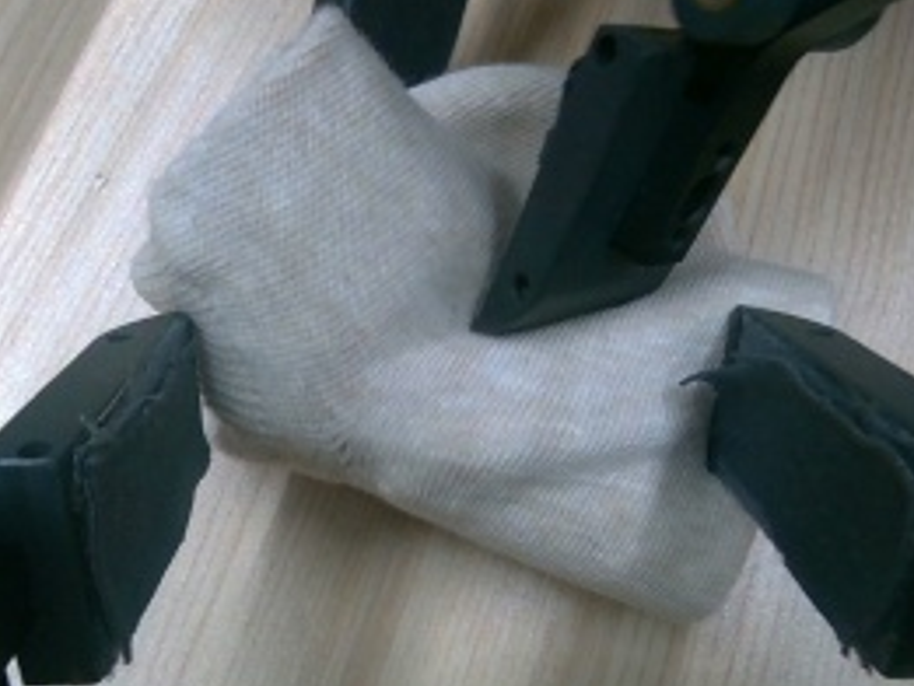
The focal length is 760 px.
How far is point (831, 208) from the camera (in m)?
0.126
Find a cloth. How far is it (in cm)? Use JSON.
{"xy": [337, 201], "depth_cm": 8.1}
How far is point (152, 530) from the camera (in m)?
0.078
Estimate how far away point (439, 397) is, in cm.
9.3
